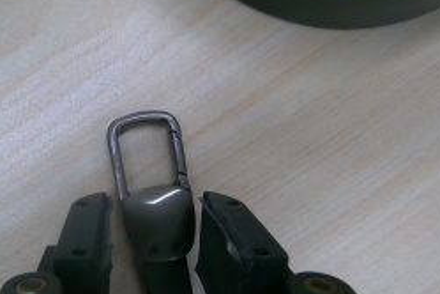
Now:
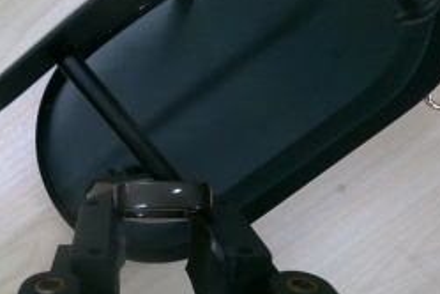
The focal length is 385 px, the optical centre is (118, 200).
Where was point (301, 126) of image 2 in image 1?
out of view
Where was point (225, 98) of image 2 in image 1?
out of view
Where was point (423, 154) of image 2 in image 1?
out of view
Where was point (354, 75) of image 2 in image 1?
out of view
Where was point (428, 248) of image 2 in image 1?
out of view
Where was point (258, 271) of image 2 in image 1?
on the gripper
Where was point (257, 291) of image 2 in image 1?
on the gripper
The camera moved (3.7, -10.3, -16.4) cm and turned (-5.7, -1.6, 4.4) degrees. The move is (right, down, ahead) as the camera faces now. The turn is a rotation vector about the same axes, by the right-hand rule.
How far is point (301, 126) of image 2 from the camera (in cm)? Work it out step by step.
Same point in image 1: out of view, so can't triangulate
Estimated depth ~ 26.6 cm
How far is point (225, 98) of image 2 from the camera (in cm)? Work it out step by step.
Same point in image 1: out of view, so can't triangulate
Estimated depth ~ 25.9 cm
